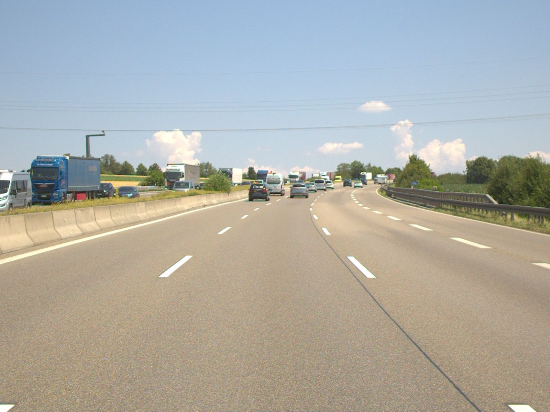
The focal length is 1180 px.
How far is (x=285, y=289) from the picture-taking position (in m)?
17.7

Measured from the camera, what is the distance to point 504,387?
30.4ft

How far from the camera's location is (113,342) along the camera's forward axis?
11711 mm

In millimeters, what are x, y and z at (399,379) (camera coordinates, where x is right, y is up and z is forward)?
(1015, -1411, 9603)

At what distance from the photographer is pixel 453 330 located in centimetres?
1285

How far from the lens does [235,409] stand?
8.23m

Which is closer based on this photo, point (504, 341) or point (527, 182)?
point (504, 341)

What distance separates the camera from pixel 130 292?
17.3m

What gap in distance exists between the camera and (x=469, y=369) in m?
10.1

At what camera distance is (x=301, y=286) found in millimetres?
18435

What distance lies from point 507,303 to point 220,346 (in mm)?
5828

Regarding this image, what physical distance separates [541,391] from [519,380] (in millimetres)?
484

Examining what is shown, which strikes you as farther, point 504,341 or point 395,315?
point 395,315

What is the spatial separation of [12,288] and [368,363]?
8680 mm

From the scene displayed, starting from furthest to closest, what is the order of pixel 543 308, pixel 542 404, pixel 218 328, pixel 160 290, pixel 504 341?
1. pixel 160 290
2. pixel 543 308
3. pixel 218 328
4. pixel 504 341
5. pixel 542 404

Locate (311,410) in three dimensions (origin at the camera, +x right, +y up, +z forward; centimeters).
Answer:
(26, -142, 823)

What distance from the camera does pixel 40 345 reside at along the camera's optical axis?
11.5m

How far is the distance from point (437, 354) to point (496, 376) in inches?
54.1

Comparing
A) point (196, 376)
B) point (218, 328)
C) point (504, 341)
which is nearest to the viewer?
point (196, 376)

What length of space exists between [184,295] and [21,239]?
461 inches

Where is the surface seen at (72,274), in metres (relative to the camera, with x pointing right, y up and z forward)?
(-3.50, -1.19, 20.41)

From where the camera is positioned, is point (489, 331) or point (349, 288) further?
point (349, 288)

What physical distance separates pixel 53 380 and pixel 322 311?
5865 mm
